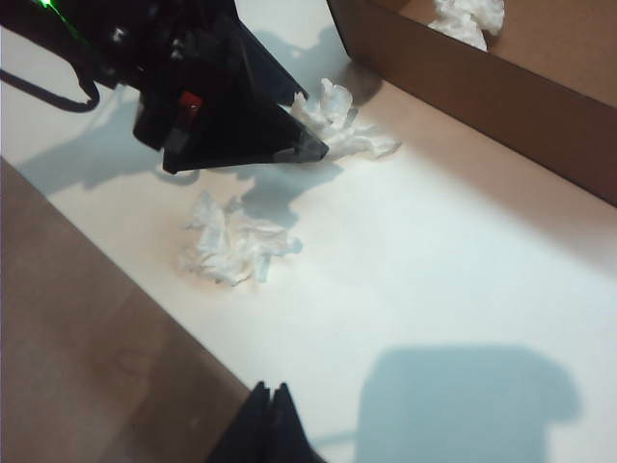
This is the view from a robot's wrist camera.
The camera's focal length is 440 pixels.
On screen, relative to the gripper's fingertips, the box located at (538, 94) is higher.
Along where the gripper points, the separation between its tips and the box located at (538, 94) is 5 inches.
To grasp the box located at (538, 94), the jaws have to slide right.
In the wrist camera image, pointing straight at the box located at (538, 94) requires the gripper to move up.
